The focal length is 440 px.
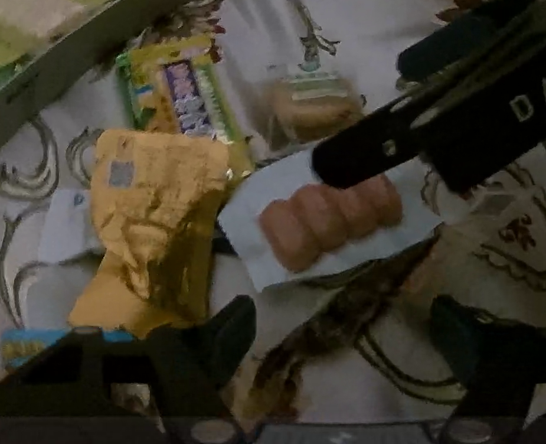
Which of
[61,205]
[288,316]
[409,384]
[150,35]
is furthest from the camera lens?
[150,35]

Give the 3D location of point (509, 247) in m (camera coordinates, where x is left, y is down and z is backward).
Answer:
(-0.096, 0.011, -0.161)

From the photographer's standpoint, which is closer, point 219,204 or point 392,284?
point 392,284

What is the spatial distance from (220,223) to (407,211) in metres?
0.082

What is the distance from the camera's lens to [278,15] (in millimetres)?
255

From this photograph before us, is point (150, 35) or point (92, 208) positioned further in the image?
point (150, 35)

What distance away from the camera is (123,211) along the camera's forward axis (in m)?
0.178

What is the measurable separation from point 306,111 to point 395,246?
81 mm

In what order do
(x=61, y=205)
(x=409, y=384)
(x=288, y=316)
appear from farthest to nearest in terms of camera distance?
(x=61, y=205) → (x=288, y=316) → (x=409, y=384)

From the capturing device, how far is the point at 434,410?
0.442ft

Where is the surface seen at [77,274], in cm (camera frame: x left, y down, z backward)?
(9.0, 2.4, -18.4)

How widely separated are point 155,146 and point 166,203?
0.085 ft

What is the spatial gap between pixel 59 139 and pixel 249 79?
111 millimetres

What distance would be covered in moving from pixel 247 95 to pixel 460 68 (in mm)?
147

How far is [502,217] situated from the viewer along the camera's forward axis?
169mm

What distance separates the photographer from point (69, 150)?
8.22 inches

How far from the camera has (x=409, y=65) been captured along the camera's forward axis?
0.597 ft

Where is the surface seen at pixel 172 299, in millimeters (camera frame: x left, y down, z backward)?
(42, 32, -174)

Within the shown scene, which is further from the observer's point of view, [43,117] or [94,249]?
[43,117]

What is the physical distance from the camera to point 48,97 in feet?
0.687

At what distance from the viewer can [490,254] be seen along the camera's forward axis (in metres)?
0.159

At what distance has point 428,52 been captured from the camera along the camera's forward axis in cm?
17.4

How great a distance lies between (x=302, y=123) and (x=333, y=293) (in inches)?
3.52
